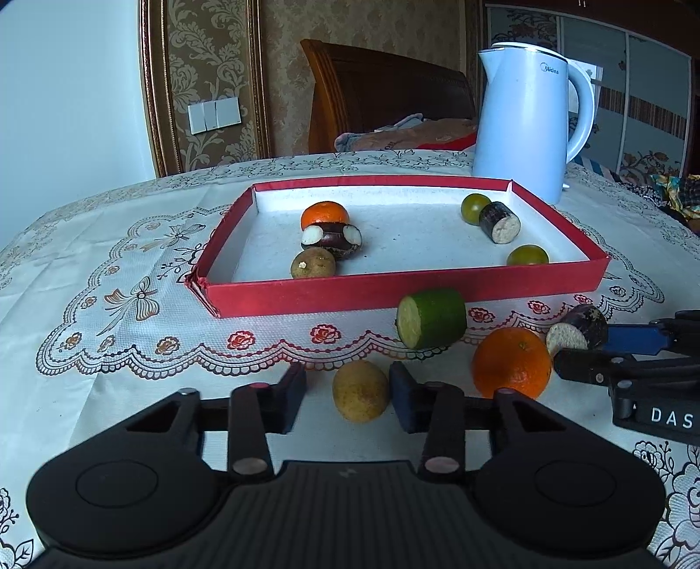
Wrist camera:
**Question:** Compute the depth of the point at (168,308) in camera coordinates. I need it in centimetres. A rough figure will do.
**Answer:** about 22 cm

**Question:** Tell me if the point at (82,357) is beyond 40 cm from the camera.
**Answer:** no

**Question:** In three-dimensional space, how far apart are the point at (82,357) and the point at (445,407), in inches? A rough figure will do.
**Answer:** about 9 in

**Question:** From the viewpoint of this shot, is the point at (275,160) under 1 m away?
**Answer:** yes

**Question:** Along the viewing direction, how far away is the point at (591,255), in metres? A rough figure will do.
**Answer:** about 0.23 m

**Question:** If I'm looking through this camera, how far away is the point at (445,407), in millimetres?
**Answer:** about 85 mm

